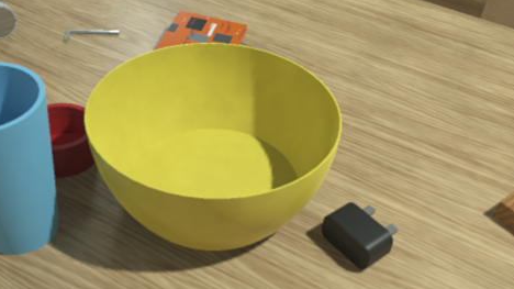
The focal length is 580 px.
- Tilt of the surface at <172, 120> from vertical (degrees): 28
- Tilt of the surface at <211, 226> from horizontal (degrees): 78
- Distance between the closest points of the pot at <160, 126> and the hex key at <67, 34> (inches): 6.6
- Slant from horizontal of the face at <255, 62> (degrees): 86
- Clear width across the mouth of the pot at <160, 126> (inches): 6.5
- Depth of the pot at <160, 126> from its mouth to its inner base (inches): 2.6
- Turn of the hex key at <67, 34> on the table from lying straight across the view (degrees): 4
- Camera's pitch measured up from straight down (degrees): 51
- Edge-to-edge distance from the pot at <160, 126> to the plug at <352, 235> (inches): 0.6
